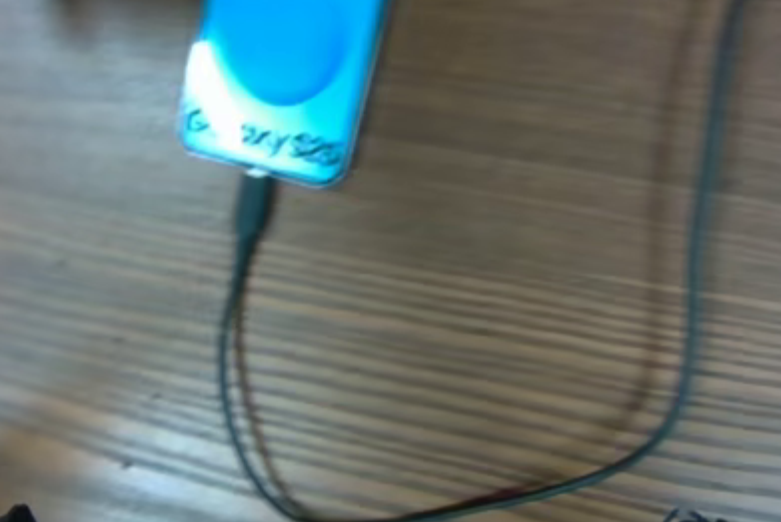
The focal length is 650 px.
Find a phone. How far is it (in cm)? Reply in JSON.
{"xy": [282, 61], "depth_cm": 24.6}
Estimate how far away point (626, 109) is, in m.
0.230
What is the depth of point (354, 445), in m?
0.279
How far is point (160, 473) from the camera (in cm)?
30.3
